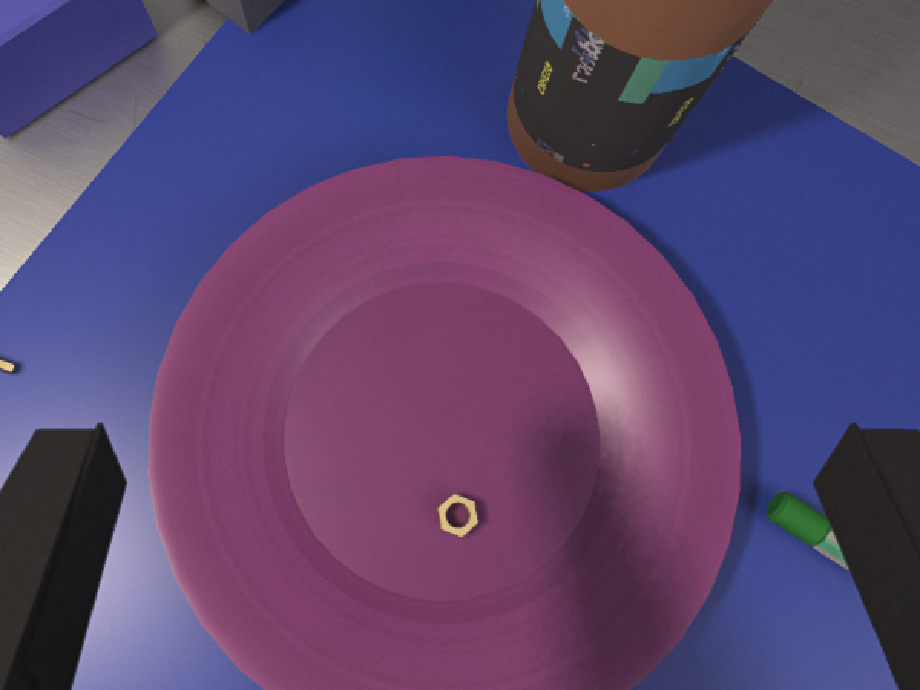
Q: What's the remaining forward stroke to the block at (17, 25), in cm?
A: The along-axis distance from the fingertips to the block at (17, 25) works out to 15.2 cm.
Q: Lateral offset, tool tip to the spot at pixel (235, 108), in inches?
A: With respect to the gripper tips, the lateral displacement of the spot at pixel (235, 108) is 2.3 in left.
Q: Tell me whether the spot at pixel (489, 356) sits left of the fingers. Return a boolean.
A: False
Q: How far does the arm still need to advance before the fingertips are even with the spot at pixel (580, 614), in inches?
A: The remaining forward travel before the fingers are even with the spot at pixel (580, 614) is 1.3 in.
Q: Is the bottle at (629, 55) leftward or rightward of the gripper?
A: To reach the bottle at (629, 55), the hand has to go right.
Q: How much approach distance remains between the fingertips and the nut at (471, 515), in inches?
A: In the pointing direction, the distance still to close between the jaws and the nut at (471, 515) is 2.2 in.
